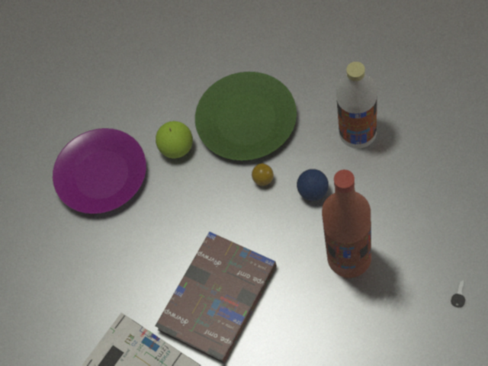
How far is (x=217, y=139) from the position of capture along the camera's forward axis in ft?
5.779

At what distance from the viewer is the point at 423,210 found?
1.659m

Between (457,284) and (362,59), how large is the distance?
0.481 m

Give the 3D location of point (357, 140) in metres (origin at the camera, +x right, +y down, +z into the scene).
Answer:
(0.204, -0.076, 1.703)

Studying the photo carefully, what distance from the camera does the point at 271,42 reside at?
1856 mm

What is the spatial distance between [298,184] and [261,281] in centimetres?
18.4

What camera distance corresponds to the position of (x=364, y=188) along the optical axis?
1692mm

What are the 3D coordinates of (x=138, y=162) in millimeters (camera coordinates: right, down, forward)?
(-195, -37, 1754)

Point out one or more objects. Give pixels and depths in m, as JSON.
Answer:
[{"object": "ball", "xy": [262, 174], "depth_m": 1.687}, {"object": "bottle", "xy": [347, 228], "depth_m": 1.447}]

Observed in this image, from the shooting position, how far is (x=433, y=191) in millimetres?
1673

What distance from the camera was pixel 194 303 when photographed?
1.609m

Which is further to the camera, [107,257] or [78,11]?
[78,11]

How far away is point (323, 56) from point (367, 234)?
46.7 cm

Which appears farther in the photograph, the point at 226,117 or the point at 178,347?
the point at 226,117

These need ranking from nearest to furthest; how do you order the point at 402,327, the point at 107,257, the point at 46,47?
the point at 402,327, the point at 107,257, the point at 46,47

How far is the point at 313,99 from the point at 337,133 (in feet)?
0.288

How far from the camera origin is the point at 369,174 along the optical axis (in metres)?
1.703

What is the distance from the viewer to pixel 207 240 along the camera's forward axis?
1.659 metres
